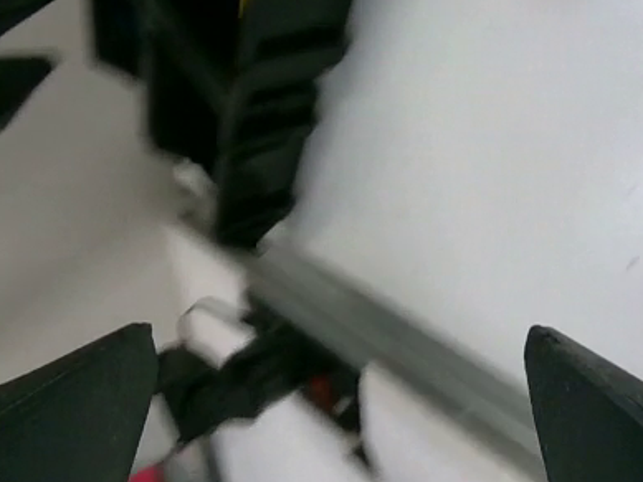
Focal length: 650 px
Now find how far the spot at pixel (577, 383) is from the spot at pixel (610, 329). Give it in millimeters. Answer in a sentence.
The segment joining the spot at pixel (610, 329) and the spot at pixel (577, 383) has a length of 226 mm.
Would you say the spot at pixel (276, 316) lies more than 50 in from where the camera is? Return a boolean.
false
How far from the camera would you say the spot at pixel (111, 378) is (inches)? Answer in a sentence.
The spot at pixel (111, 378) has a depth from the camera of 5.0 in.
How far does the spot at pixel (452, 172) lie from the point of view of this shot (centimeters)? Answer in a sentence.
In this image, the depth of the spot at pixel (452, 172) is roughly 37.3 cm.
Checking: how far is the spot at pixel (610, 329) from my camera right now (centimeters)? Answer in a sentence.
In camera coordinates, the spot at pixel (610, 329) has a depth of 31.2 cm.
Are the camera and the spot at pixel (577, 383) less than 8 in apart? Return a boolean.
true
